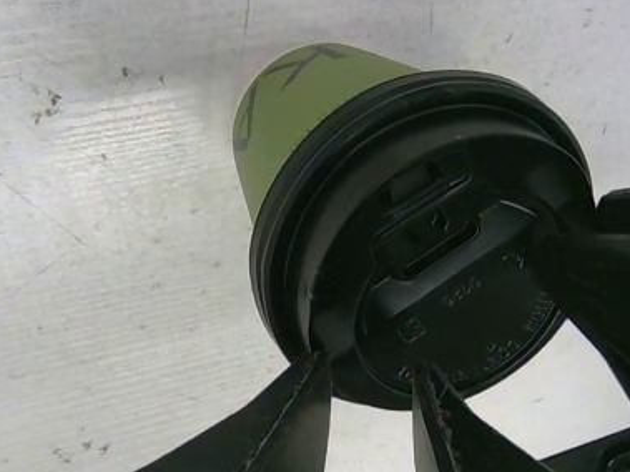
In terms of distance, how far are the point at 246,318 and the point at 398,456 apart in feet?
0.445

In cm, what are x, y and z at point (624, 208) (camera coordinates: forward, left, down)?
(15.0, -7.4, -0.7)

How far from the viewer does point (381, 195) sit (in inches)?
5.25

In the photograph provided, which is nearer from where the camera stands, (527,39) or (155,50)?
(155,50)

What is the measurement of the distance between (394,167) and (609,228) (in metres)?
0.063

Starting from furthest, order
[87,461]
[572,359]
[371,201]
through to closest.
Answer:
[572,359]
[87,461]
[371,201]

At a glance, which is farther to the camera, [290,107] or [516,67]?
[516,67]

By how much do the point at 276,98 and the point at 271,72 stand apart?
0.028 metres

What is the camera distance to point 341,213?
0.134 metres

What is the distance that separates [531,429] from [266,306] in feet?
0.959

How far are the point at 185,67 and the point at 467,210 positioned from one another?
127 mm

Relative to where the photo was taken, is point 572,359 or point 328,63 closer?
point 328,63

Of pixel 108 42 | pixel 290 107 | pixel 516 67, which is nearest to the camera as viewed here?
pixel 290 107

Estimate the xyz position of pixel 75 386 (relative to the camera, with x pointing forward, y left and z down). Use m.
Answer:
(0.274, 0.097, 0.062)

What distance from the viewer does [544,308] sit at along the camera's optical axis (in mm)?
165

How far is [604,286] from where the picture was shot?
130 millimetres

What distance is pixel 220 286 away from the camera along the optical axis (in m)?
0.273

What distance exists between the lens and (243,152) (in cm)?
20.6

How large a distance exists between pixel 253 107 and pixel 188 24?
39 mm

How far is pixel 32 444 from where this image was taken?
28.1cm

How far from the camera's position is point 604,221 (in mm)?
157

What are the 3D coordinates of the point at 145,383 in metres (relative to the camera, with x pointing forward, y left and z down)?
(0.283, 0.072, 0.063)

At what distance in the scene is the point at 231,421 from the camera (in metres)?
0.101
